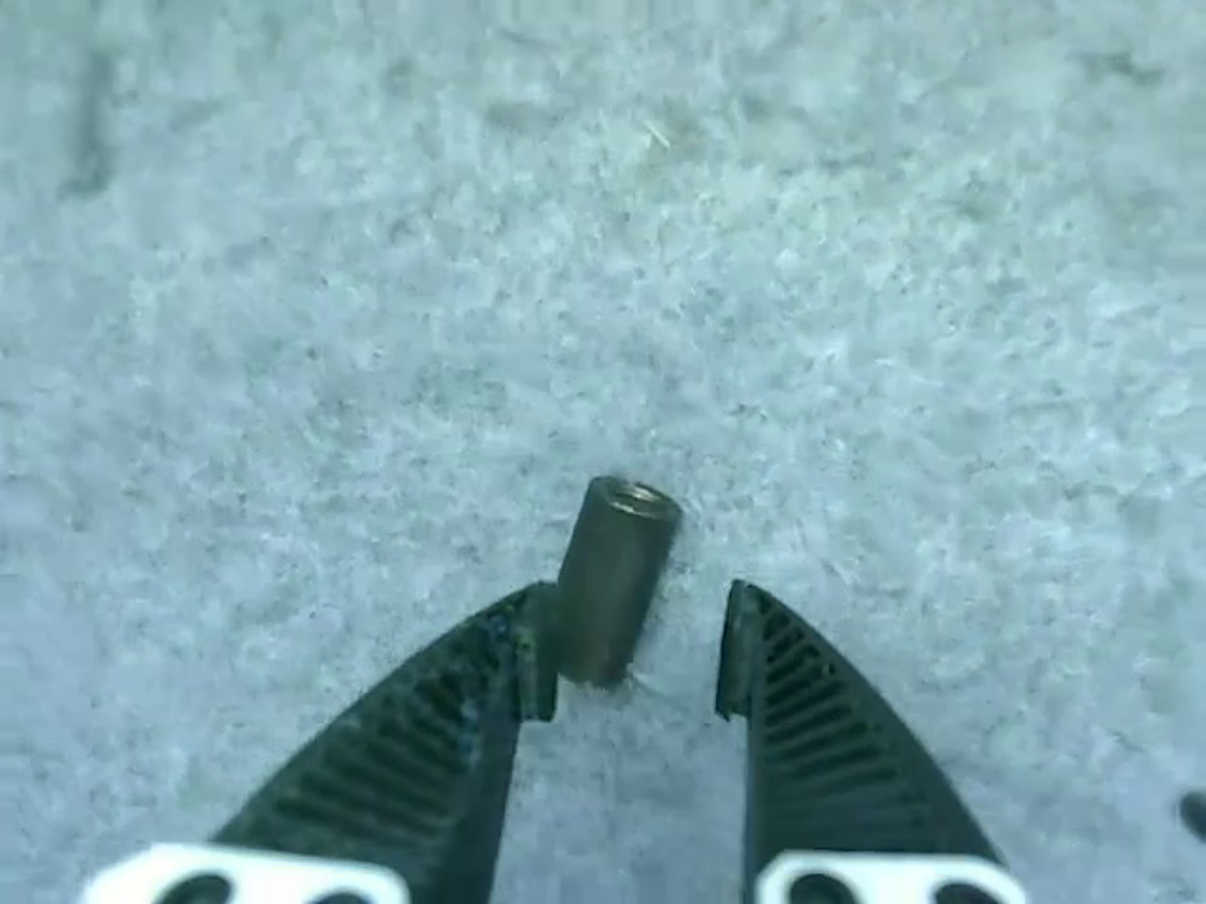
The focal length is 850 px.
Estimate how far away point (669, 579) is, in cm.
16.0
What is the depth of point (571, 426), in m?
0.160
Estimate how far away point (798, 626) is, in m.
0.118
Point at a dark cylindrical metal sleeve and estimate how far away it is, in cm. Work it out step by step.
Position in the image: (617, 575)
Edges: (575, 680), (641, 484)
Apparent size = sqrt((641 - 575)^2 + (680 - 484)^2) = 207 px
Real size: about 3.7 cm
Depth = focal length * real size / apparent size = 850 * 3.7 / 207 = 15.2 cm
